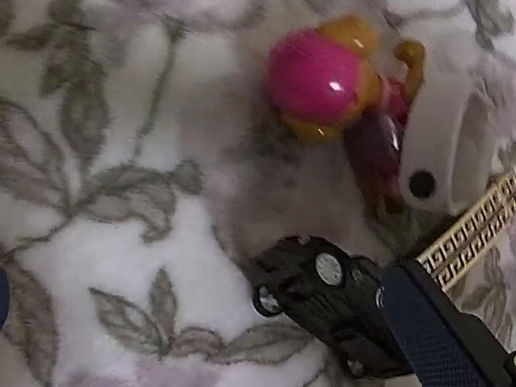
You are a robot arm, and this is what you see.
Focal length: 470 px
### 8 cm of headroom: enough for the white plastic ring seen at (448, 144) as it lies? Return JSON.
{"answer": true}

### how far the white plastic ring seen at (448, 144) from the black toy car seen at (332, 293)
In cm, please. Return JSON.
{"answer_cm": 6.1}

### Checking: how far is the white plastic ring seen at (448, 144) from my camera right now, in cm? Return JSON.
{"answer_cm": 13.6}

